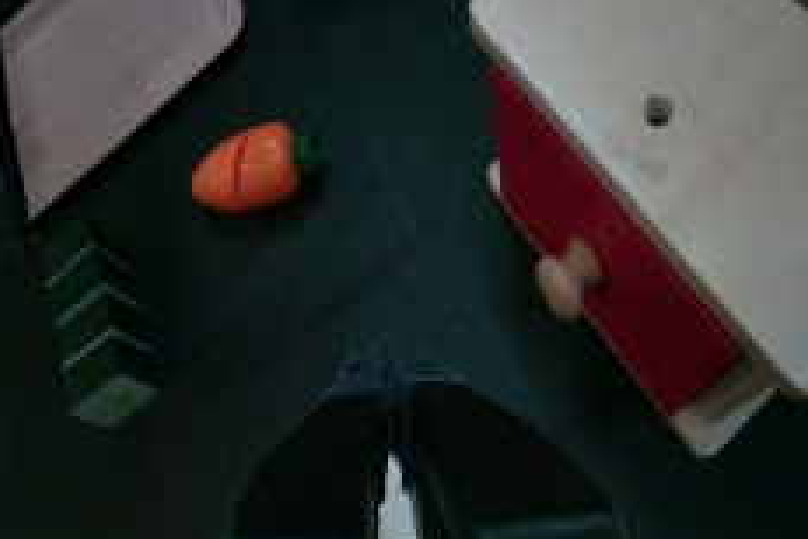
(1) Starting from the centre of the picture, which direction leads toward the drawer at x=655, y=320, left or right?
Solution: right
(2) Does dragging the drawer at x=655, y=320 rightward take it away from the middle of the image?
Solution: yes
